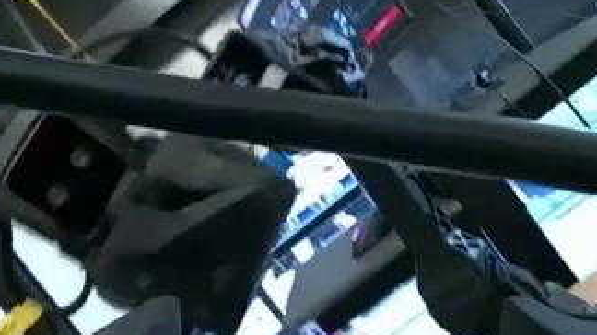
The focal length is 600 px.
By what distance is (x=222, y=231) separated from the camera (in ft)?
0.63

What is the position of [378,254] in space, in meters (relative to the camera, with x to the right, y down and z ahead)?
(0.135, 0.149, 1.001)

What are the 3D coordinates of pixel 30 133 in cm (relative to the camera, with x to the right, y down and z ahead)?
(-10.9, -1.4, 24.2)

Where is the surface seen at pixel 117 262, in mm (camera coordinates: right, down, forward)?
(-64, 34, 208)

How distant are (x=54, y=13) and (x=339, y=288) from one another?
242.6 cm

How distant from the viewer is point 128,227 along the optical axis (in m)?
0.21

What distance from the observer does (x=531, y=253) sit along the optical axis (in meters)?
0.86

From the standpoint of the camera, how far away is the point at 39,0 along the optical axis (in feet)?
9.42

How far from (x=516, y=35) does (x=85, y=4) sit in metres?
2.12

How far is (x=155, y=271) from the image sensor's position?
20.9cm

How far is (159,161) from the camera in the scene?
22.8cm

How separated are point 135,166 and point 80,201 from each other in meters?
0.03

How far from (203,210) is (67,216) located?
8.2 cm

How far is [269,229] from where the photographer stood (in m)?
0.19

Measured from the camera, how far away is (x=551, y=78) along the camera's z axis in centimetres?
97.2

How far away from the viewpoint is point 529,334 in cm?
9.3

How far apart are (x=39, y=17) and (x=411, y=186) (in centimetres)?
275.5
